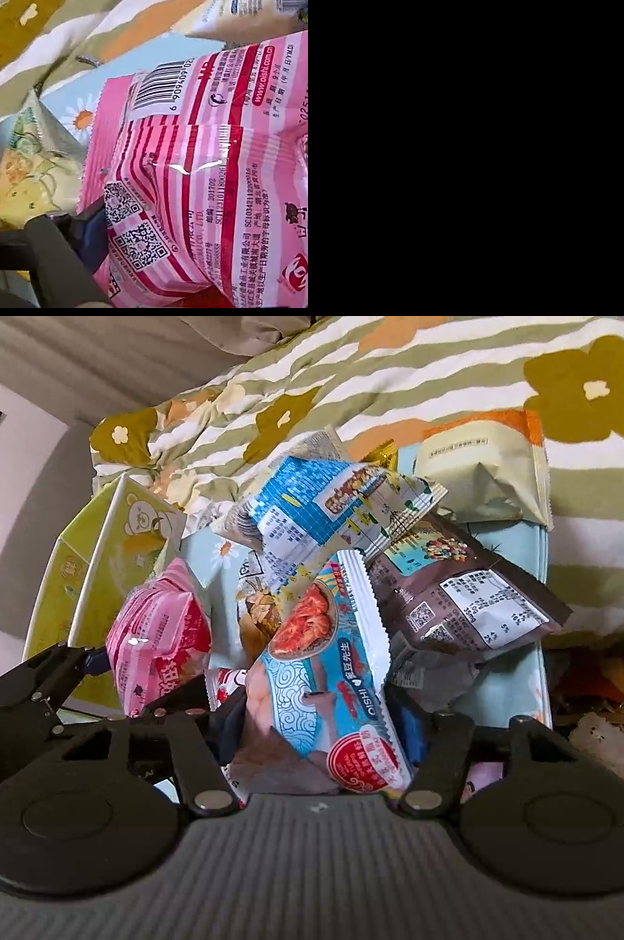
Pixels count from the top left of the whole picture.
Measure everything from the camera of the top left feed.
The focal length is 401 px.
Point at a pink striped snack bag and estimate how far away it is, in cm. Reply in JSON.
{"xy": [214, 158], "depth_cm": 11.0}
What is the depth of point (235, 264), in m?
0.107
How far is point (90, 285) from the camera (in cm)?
6.9
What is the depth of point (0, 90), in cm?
63.7
